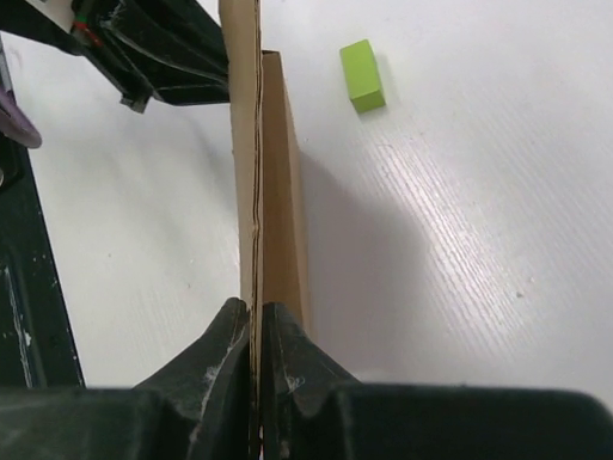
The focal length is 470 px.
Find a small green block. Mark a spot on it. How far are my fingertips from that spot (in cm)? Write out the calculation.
Where the fingertips would meet: at (257, 308), depth ≈ 14.9 cm
Small green block: at (357, 56), depth ≈ 38.1 cm
Ahead = object depth − fingertip depth = 38.1 − 14.9 = 23.2 cm
Right of the fingertips ≈ 7.8 cm
Down from the fingertips ≈ -17.6 cm
Total distance = √(ahead² + right² + down²) = √(23.2² + 7.8² + (-17.6)²) = 30.1 cm
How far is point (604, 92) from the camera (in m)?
0.32
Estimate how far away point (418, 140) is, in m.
0.37
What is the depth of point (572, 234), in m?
0.31
